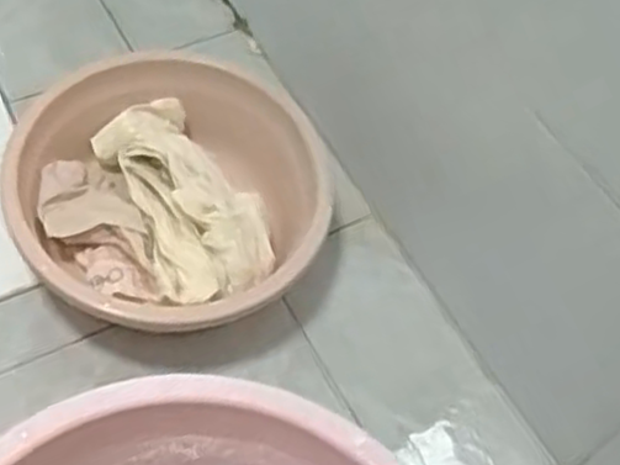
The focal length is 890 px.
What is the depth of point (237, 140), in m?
0.816
